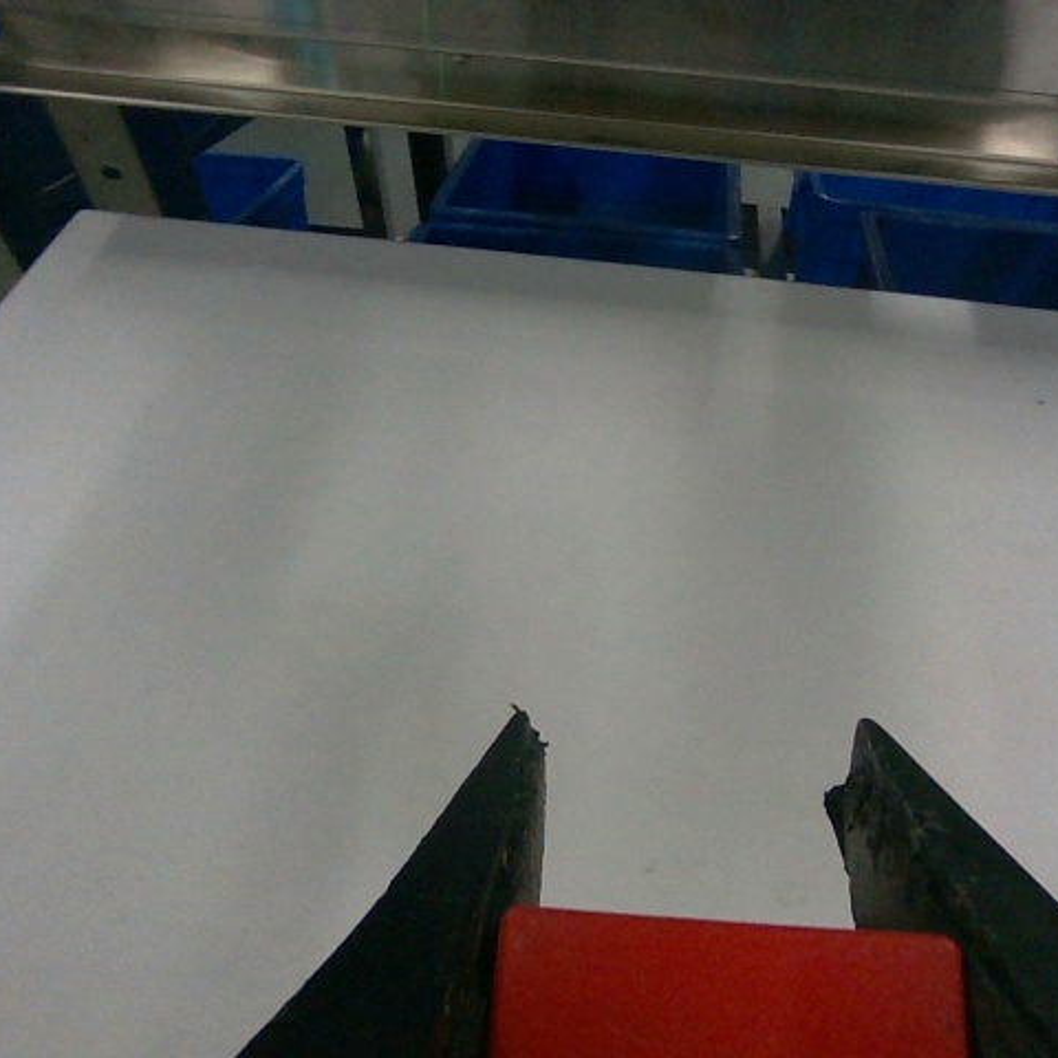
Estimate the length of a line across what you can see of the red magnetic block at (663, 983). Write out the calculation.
True size ≈ 3.4 cm
Edge pixels: (494, 983), (962, 983)
Apparent size = 962 - 494 = 468 px
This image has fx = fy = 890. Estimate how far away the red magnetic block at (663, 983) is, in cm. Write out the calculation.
Depth = focal length · true size / apparent size = 890 · 3.4 / 468 = 6.5 cm
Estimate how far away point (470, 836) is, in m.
0.078
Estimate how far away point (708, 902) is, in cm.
26.3
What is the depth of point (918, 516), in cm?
35.9
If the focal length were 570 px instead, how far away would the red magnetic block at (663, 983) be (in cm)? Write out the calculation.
Depth = focal length · true size / apparent size = 570 · 3.4 / 468 = 4.1 cm
